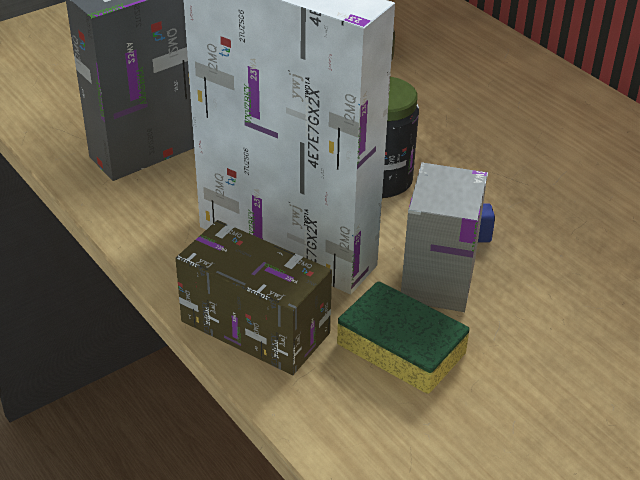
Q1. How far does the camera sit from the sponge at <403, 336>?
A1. 101.4 centimetres

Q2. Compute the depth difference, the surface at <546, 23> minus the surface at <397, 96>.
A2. 29.2 centimetres

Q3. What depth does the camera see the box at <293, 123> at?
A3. 101.3 centimetres

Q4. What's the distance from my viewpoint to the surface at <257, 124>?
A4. 104.1 centimetres

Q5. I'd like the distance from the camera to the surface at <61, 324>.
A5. 189.4 centimetres

